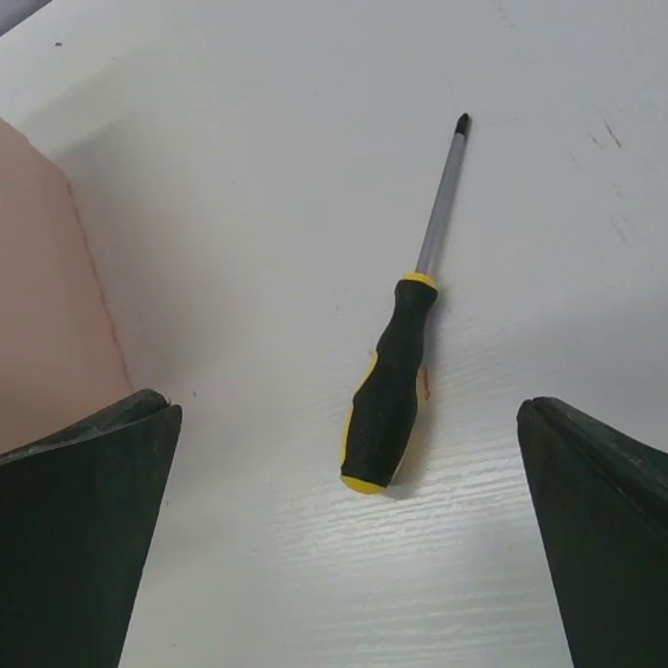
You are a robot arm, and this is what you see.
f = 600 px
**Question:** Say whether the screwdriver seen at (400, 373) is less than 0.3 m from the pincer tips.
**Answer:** Yep

